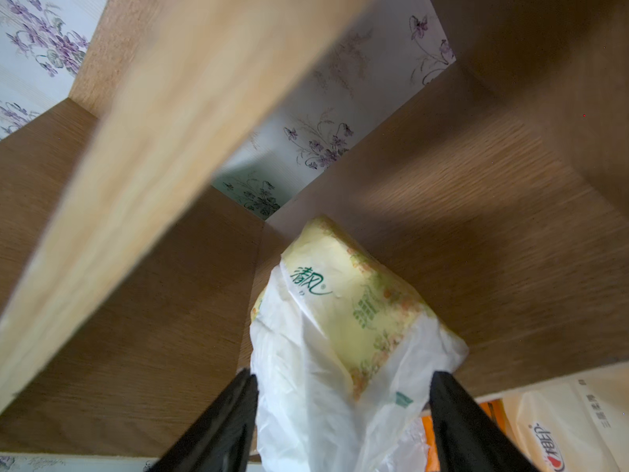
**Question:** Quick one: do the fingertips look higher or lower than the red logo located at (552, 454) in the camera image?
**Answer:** higher

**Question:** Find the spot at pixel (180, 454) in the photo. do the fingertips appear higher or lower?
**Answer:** higher

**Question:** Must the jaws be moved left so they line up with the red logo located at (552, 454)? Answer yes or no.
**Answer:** no

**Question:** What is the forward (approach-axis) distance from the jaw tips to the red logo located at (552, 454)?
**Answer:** about 0.032 metres

